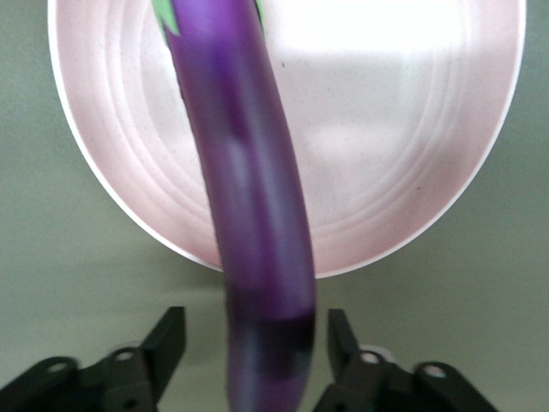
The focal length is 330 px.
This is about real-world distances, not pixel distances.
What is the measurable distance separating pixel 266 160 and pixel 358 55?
0.078 metres

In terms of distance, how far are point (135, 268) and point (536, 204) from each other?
0.247m

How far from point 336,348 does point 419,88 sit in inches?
5.15

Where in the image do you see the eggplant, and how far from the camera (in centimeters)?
(254, 198), 12.9 centimeters

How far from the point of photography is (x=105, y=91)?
14.8cm

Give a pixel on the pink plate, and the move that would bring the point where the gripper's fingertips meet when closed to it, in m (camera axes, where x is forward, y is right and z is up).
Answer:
[412,154], offset (0.012, 0.082, 0.091)

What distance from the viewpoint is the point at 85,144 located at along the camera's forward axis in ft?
0.471

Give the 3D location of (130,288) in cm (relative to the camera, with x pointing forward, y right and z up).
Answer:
(19.8, -8.8, -4.7)

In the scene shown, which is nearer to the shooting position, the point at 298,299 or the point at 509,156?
the point at 298,299

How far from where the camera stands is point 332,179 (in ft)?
0.591

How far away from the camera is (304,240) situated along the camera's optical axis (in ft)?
0.461

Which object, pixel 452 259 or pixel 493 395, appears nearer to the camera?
pixel 452 259

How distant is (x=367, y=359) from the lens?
4.39 inches

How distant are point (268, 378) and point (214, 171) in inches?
3.69

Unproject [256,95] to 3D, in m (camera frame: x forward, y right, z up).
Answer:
(0.126, -0.008, 0.043)

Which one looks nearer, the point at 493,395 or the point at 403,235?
the point at 403,235

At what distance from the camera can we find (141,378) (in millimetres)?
94

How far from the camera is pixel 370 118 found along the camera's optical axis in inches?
6.72

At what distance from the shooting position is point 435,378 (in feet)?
0.327
